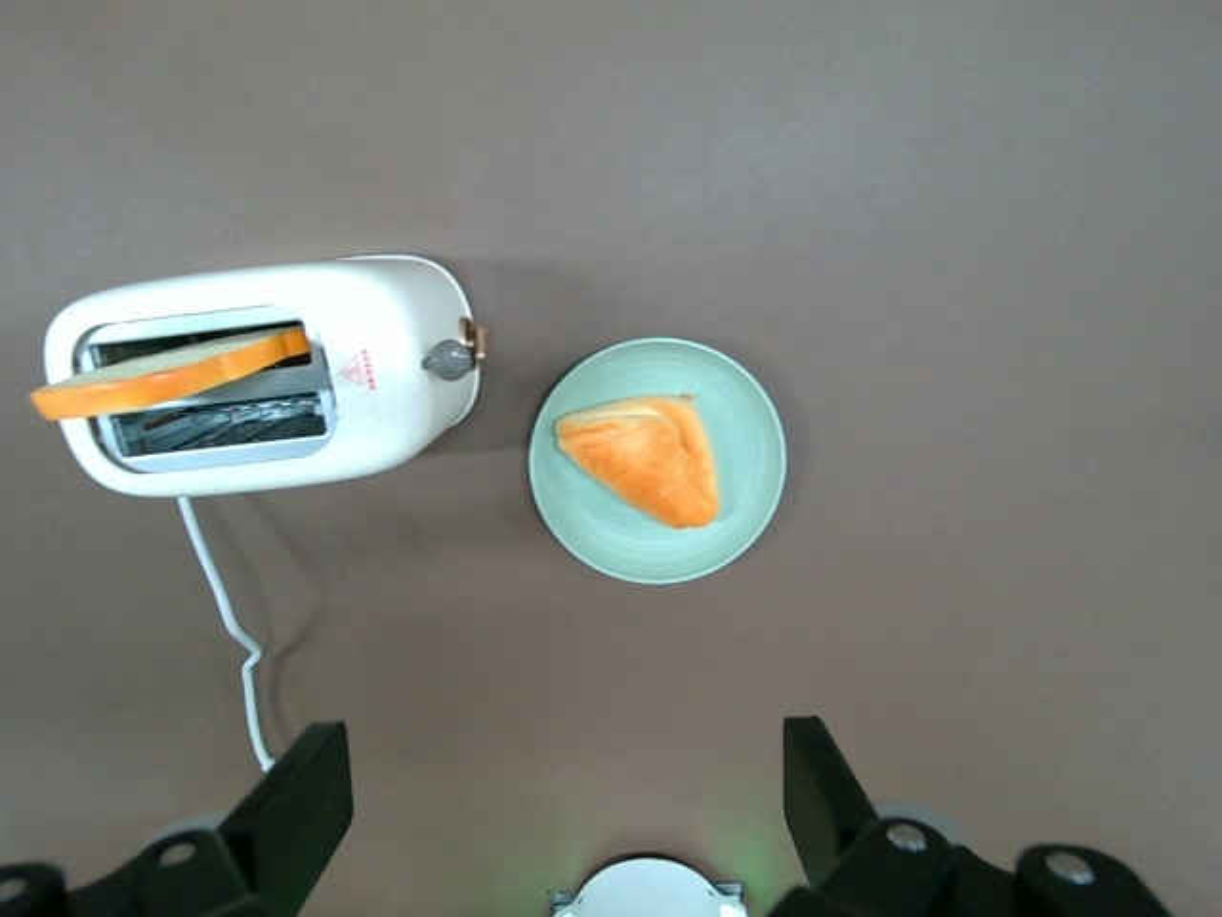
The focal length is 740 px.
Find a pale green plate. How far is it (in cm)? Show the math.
Position in the image: (613, 535)
Edge pixels: (529, 461), (785, 461)
Size in pixels = 785 - 529 = 256 px
Real size: about 20.2 cm
Distance from the camera = focal length * real size / size in pixels = 740 * 20.2 / 256 = 58.4 cm
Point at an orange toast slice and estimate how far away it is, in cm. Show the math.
Position in the image: (646, 444)
Edge pixels: (586, 472), (713, 456)
Size in pixels = sqrt((713 - 586)^2 + (472 - 456)^2) = 128 px
Real size: about 9.9 cm
Distance from the camera = focal length * real size / size in pixels = 740 * 9.9 / 128 = 57.2 cm
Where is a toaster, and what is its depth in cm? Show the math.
Position in the image: (384, 381)
Edge pixels: (256, 268), (280, 486)
Size in pixels = sqrt((280 - 256)^2 + (486 - 268)^2) = 219 px
Real size: about 12.8 cm
Distance from the camera = focal length * real size / size in pixels = 740 * 12.8 / 219 = 43.3 cm
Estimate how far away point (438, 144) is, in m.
0.538
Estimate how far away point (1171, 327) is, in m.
0.561
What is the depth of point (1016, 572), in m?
0.617
